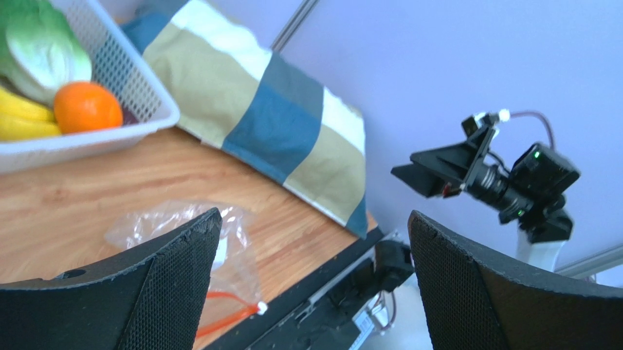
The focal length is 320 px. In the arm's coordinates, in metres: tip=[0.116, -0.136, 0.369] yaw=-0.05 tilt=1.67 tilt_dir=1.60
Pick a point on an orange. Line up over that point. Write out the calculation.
Orange: pixel (87, 108)
Going straight down, the gripper lands: below the image
Gap right in the image: about -0.178 m
Gap up in the image: about 0.271 m
Image right, in the arm's axes = (cos(yaw), sin(yaw)) = (cos(-0.05), sin(-0.05)) = (0.999, -0.050)
Image up, in the arm's axes = (-sin(yaw), cos(yaw)) = (0.050, 0.999)
Move = gap right * image right + gap up * image up = -0.178 * (0.999, -0.050) + 0.271 * (0.050, 0.999) = (-0.164, 0.280) m
Target = tip + move = (0.116, -0.136) + (-0.164, 0.280) = (-0.048, 0.144) m
Distance to move = sqrt((-0.164)^2 + 0.280^2) = 0.324 m
Lined up already (within 0.02 m)? 0.324 >= 0.02, so no
